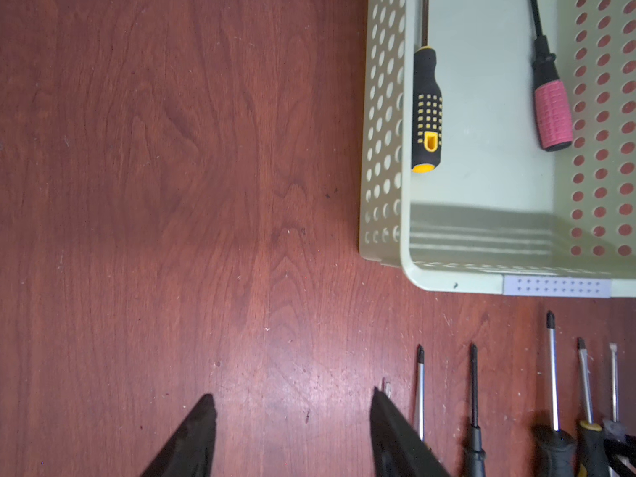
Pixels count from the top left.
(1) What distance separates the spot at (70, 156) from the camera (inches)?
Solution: 7.5
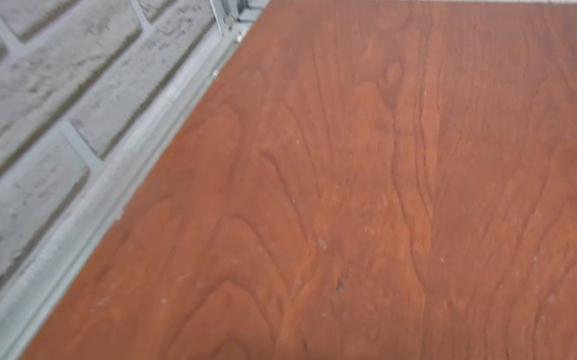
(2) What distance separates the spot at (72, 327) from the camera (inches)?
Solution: 7.7
